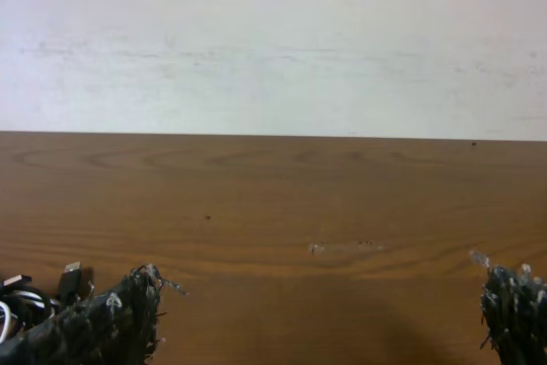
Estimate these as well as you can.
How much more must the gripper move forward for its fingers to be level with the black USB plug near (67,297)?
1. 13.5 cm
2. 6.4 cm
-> 1
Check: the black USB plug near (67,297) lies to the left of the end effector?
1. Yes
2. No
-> 1
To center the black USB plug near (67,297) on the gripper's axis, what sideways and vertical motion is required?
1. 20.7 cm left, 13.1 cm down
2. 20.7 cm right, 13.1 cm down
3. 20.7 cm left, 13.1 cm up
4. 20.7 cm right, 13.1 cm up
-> 1
